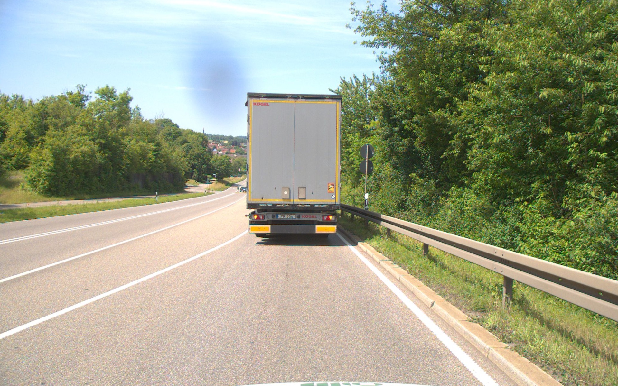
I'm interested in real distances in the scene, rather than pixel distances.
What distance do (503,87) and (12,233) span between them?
51.3 feet

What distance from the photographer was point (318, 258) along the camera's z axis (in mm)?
11684

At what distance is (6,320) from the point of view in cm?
594

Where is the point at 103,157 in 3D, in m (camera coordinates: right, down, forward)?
(-23.93, -3.48, 59.06)

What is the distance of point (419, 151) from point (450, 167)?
3.19 metres

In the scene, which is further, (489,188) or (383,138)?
(383,138)

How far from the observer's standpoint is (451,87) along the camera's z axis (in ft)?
51.7

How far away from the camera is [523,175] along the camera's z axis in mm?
12285

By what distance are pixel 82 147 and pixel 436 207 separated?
169 feet

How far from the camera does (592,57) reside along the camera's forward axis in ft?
29.6

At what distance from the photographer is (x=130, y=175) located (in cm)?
7225

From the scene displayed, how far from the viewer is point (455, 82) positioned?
15.5 m

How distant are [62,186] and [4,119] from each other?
33717 mm

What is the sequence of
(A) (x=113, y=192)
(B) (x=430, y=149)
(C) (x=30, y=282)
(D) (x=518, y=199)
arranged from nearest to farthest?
(C) (x=30, y=282), (D) (x=518, y=199), (B) (x=430, y=149), (A) (x=113, y=192)

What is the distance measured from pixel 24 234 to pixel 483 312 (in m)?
15.4

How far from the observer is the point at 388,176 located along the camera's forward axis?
26994mm

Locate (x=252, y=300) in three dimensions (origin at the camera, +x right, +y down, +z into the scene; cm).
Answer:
(-86, 147, 725)

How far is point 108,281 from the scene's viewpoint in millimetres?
8510

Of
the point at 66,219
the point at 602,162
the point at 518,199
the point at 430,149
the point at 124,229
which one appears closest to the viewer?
the point at 602,162

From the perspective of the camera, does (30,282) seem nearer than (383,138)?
Yes

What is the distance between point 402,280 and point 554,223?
3946mm

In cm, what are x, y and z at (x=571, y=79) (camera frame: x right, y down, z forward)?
(519, -211, 1048)

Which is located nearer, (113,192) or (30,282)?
(30,282)
